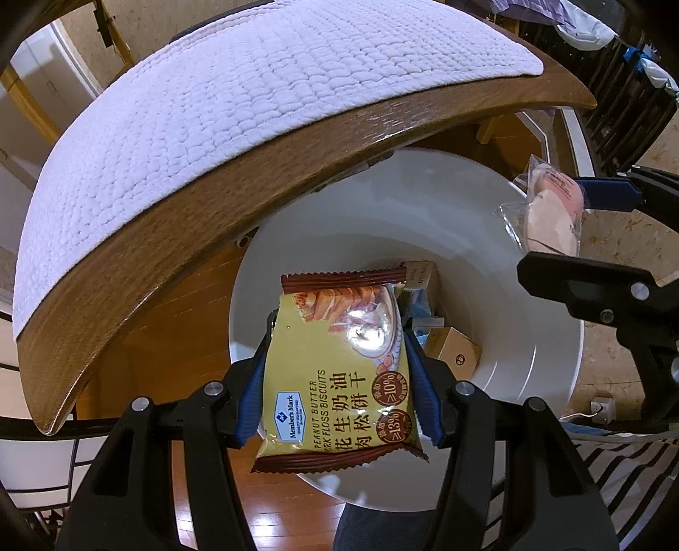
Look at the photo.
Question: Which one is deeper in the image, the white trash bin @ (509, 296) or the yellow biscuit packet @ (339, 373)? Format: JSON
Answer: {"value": "white trash bin"}

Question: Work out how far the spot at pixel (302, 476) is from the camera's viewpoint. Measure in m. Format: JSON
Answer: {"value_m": 0.128}

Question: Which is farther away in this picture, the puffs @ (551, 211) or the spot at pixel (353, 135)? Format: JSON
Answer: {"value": "spot at pixel (353, 135)"}

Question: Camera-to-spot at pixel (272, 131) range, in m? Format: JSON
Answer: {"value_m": 0.105}

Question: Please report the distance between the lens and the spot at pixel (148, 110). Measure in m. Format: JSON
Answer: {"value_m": 0.134}

